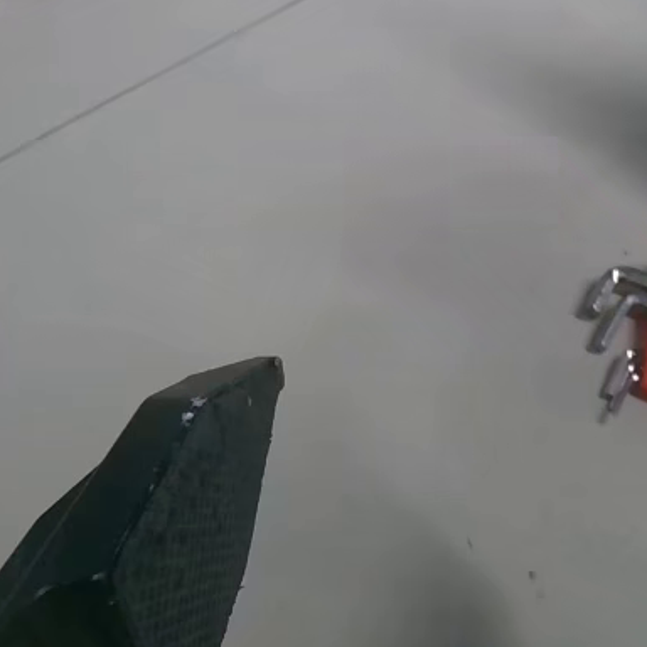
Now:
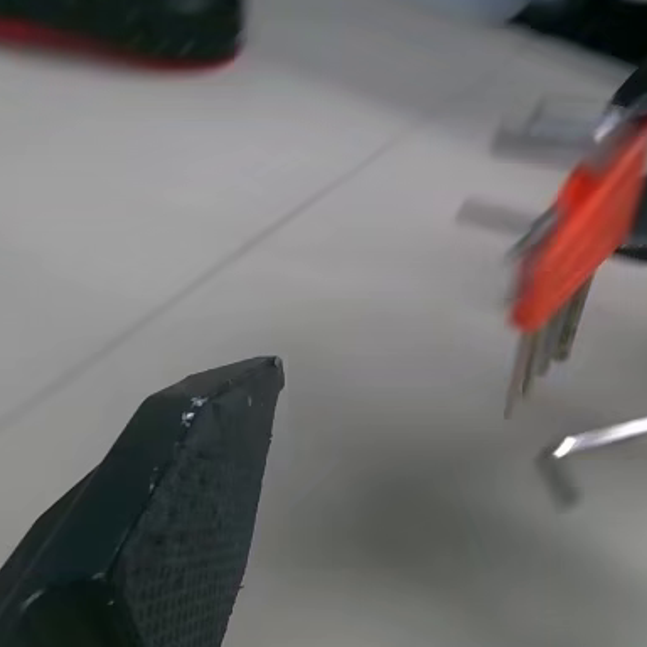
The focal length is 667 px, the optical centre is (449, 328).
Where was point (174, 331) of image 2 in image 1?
[328, 15]
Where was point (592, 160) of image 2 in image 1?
moved
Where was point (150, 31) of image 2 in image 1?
out of view
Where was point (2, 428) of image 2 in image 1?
[171, 78]
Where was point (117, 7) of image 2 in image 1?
out of view
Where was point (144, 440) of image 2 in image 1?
on the gripper
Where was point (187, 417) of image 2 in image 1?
on the gripper
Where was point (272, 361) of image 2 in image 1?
on the gripper
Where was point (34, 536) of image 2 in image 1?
on the gripper
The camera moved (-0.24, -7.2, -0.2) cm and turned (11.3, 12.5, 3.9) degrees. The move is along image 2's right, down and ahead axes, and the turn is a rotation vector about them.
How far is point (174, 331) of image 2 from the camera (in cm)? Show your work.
In image 1: (328, 15)
Lens distortion: small
With the camera's turn undone = (328, 15) rotated by (-11.3, -12.5, -3.9) degrees = (166, 163)
Shift in y = 163 - 331 = -168 px
Pixels from centre = 163 - 328 = -165 px
Depth = (focal length * move down - pixels from centre * move ahead) / shift = (667 * (-7.2) - (-165) * (-0.2)) / (-168) = (-4802.4 - 33) / (-168) = -4835.4 / (-168) = 28.8 cm
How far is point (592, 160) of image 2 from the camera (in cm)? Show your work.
In image 1: it moved, so can't triangulate
Depth ~ 11.4 cm
